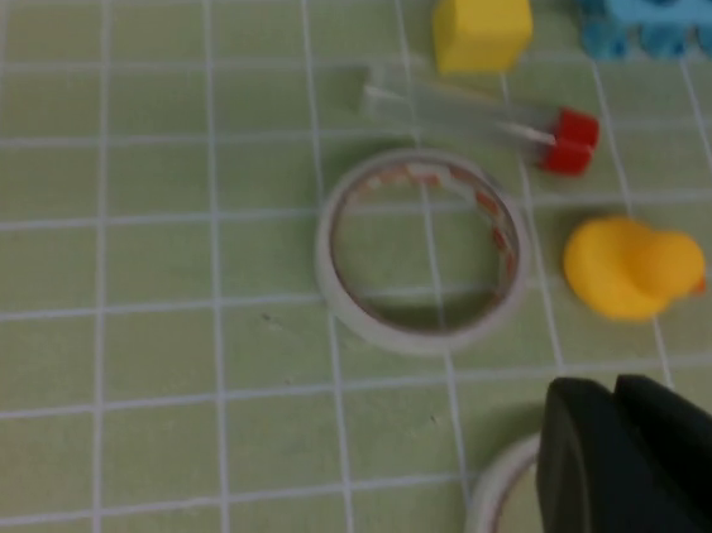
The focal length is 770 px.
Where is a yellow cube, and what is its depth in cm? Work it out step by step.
Pixel: (481, 19)
Opposite edges: (433, 20), (531, 20)
Size in pixels = 531 - 433 = 98 px
True size ≈ 4.8 cm
Distance from the camera = focal length × true size / size in pixels = 770 × 4.8 / 98 = 37.7 cm
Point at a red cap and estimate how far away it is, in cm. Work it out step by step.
Pixel: (577, 133)
Opposite edges: (561, 174), (583, 113)
Size in pixels = √((583 - 561)² + (174 - 113)²) = 65 px
True size ≈ 2.9 cm
Distance from the camera = focal length × true size / size in pixels = 770 × 2.9 / 65 = 34.4 cm
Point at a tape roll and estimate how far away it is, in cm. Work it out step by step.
Pixel: (428, 167)
Opposite edges: (315, 251), (529, 251)
Size in pixels = 529 - 315 = 214 px
True size ≈ 9.3 cm
Distance from the camera = focal length × true size / size in pixels = 770 × 9.3 / 214 = 33.5 cm
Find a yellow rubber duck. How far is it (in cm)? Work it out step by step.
Pixel: (627, 268)
Opposite edges: (634, 221), (634, 320)
Size in pixels = 320 - 221 = 99 px
True size ≈ 4.3 cm
Distance from the camera = focal length × true size / size in pixels = 770 × 4.3 / 99 = 33.4 cm
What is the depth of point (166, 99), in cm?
36.4
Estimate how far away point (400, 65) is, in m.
0.384
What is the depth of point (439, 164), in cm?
34.5
